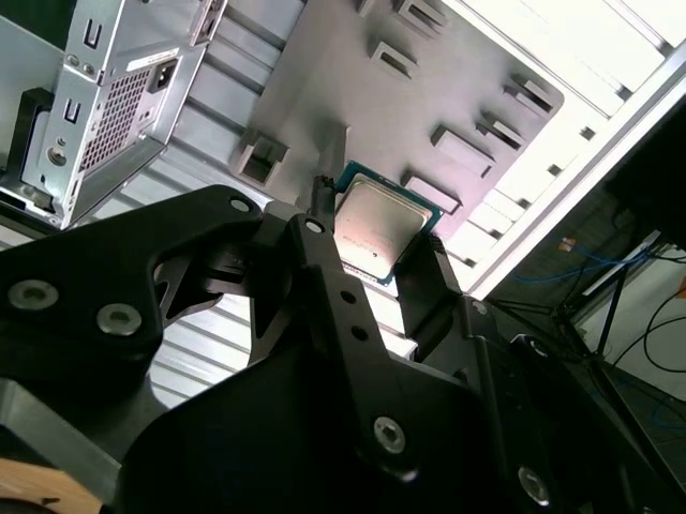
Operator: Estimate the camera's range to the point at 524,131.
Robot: Around 36.0 centimetres.
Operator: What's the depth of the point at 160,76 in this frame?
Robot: That's 30.6 centimetres.
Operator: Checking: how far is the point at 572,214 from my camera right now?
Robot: It's 133.7 centimetres away.
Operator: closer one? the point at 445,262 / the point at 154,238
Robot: The point at 154,238 sits closer.
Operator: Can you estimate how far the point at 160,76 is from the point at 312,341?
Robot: They're about 29.4 centimetres apart.
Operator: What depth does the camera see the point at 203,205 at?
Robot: 10.2 centimetres or so.
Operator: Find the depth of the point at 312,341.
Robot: It's about 8.4 centimetres away.
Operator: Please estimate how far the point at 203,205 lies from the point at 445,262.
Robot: Just about 7.8 centimetres.
